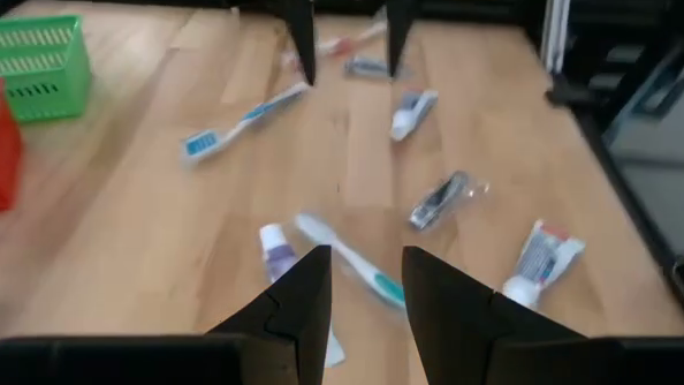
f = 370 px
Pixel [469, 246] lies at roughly 290 millimetres from the camera.
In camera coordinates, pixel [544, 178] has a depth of 344 millimetres.
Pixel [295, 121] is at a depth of 379 millimetres.
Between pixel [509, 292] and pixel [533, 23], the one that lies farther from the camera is pixel [533, 23].
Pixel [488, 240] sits 295 millimetres from the camera.
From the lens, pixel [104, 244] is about 272 millimetres away.
